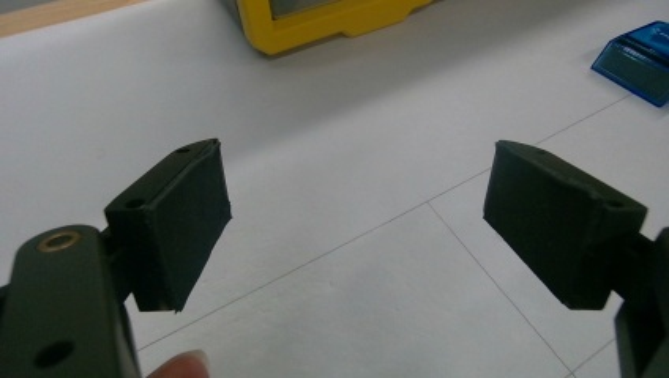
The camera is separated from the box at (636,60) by 0.216 metres.
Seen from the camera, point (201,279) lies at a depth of 0.158 metres.
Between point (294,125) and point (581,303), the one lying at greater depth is point (294,125).
